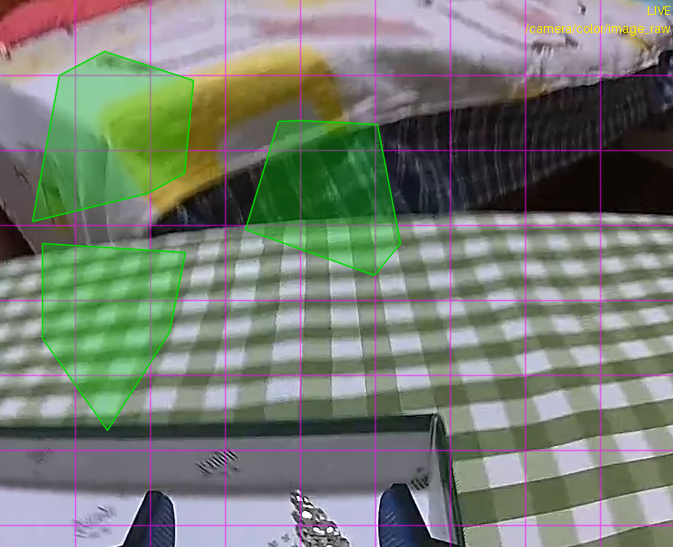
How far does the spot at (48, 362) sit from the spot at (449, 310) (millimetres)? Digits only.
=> 228
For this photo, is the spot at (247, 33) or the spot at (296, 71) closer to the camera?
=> spot at (296, 71)
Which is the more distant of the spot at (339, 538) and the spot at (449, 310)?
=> spot at (449, 310)
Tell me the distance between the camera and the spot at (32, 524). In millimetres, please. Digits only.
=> 172
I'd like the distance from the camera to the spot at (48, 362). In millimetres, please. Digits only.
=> 277
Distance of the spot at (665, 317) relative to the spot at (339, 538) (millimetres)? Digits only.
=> 216
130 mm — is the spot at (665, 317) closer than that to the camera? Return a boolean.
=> False
